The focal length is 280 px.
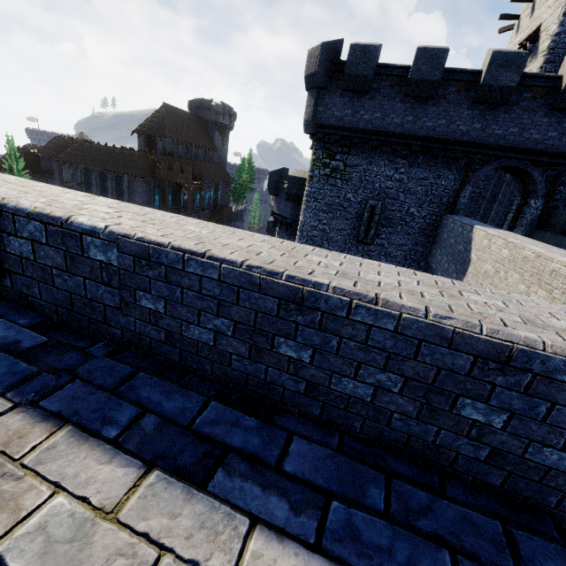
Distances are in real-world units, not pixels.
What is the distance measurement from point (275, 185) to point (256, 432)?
23.0 metres

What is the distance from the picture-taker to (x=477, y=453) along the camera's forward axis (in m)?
1.69

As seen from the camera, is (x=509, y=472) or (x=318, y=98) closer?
(x=509, y=472)

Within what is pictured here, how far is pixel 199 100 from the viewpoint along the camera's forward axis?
57156 millimetres

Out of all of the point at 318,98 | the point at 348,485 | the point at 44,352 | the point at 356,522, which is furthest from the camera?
the point at 318,98

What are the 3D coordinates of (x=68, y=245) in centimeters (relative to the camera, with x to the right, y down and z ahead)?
(-173, -30, 228)

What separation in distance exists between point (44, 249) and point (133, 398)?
152 centimetres

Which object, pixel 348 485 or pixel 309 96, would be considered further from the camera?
pixel 309 96

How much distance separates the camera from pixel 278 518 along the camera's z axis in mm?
1424

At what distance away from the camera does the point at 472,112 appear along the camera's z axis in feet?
42.7

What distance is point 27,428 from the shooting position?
5.43 feet

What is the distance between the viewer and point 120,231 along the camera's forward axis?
2.11 m

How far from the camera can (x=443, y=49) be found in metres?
12.3

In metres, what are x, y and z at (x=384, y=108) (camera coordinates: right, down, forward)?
(5.03, -8.68, 14.06)

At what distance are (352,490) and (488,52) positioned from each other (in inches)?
702

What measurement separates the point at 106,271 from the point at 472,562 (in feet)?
9.40

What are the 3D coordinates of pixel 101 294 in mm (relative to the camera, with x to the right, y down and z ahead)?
(-1496, 98, 2330)

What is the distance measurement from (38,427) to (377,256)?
16788 millimetres

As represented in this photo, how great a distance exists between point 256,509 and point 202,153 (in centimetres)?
6357

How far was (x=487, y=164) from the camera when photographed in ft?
45.1

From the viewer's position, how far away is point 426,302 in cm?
170

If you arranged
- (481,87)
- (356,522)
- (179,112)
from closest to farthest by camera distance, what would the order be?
(356,522) < (481,87) < (179,112)

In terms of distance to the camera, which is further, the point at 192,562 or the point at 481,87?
the point at 481,87
